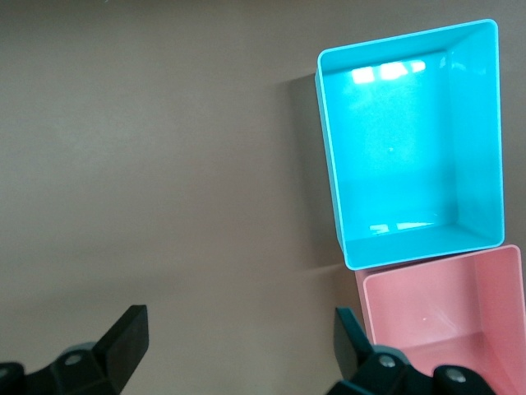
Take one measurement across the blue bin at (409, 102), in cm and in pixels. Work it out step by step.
Actual size ≈ 31.9 cm
Edge pixels: (403, 35), (434, 256)
Size in pixels = √((434 − 403)² + (256 − 35)²) = 223 px
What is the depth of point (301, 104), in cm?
53.3
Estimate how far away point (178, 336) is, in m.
0.619
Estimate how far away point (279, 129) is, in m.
0.541
